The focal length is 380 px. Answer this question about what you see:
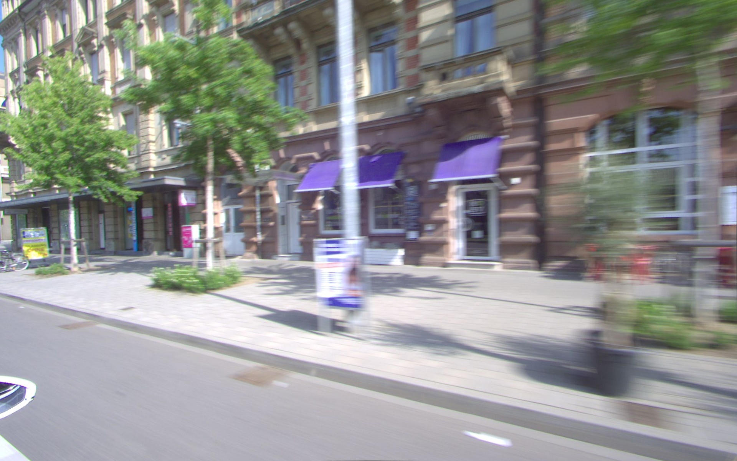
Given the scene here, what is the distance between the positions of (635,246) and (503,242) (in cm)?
747

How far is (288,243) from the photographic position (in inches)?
623

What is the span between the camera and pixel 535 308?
608 centimetres

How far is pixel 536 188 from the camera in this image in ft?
33.2

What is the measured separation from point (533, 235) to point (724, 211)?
12.5 feet

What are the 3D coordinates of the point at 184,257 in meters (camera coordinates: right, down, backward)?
(-8.15, 0.87, -16.65)

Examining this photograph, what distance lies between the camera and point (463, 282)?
28.3 feet

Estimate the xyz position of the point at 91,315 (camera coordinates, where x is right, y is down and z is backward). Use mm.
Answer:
(-5194, 1407, -7055)

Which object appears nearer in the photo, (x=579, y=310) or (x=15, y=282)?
(x=579, y=310)

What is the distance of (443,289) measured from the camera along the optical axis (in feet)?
26.0

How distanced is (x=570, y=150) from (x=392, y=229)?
22.9ft

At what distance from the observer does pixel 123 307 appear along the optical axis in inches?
291

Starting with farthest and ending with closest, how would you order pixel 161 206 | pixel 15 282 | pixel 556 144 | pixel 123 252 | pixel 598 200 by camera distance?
pixel 123 252 → pixel 161 206 → pixel 15 282 → pixel 556 144 → pixel 598 200

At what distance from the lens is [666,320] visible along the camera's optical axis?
16.9 ft

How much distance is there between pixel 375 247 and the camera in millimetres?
12574

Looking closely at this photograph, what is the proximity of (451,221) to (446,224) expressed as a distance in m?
0.18

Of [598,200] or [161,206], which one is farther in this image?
[161,206]

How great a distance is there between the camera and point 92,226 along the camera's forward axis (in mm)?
22935

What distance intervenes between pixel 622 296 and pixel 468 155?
757 centimetres

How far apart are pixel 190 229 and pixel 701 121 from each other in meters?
17.3

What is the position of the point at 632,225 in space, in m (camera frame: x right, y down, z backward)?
(2.21, -0.10, -3.17)

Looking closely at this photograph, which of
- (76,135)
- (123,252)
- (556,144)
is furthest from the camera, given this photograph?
(123,252)

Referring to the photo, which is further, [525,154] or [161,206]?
[161,206]
